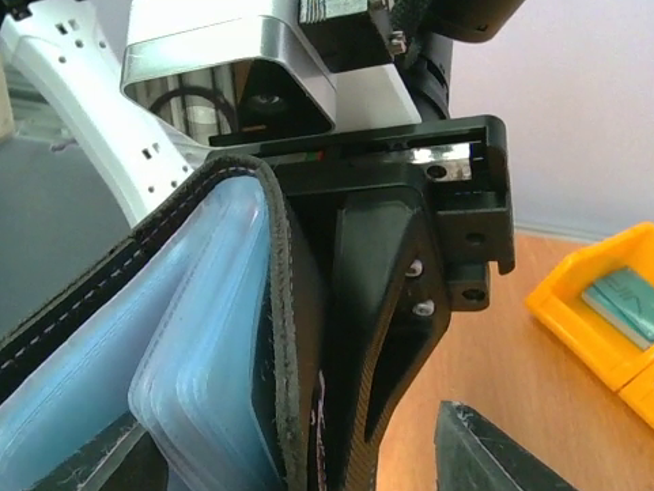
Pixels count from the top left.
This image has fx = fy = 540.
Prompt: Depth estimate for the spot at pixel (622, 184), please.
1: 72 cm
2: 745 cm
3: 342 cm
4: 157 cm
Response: 1

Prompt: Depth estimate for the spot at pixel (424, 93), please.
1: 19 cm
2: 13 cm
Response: 1

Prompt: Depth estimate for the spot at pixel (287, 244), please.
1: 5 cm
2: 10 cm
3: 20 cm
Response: 2

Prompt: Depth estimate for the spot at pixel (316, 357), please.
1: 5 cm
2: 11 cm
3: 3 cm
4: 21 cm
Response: 2

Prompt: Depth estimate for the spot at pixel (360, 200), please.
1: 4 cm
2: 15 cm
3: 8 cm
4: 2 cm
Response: 2

